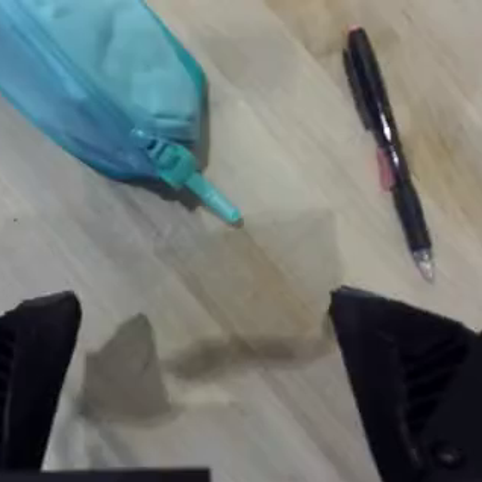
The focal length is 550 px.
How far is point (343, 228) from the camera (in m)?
0.308
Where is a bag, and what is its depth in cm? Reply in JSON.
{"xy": [85, 61], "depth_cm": 23.0}
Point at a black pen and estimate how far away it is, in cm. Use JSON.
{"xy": [366, 78], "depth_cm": 30.3}
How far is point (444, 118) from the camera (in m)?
0.311
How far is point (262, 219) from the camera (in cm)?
31.0
